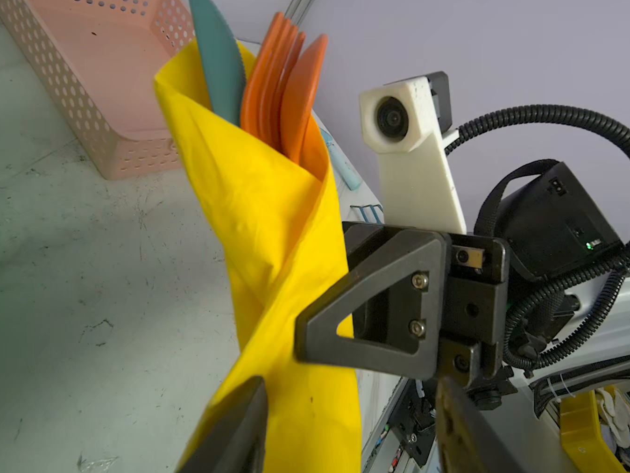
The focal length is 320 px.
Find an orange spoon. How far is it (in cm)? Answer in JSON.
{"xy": [303, 82], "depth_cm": 10.4}
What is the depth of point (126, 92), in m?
0.432
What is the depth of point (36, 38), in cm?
33.3
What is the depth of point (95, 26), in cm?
45.6
